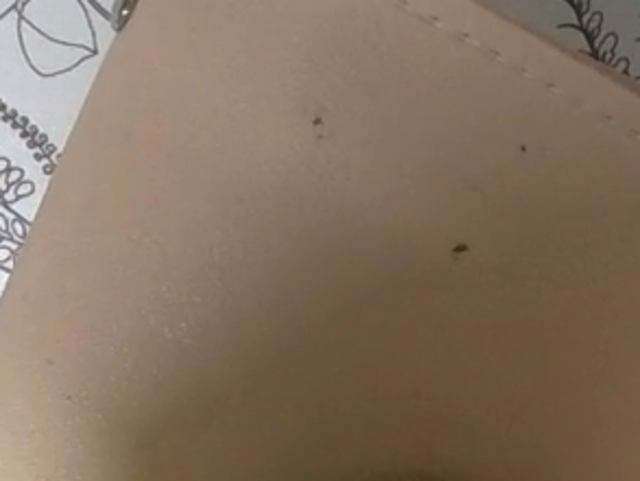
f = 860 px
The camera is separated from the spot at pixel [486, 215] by 7.9 centimetres.
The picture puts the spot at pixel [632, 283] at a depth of 8.0 centimetres.
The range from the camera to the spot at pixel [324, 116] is 7.8 centimetres.
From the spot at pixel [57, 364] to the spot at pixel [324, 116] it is 3.8 centimetres.
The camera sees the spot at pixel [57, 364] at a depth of 8.9 centimetres.
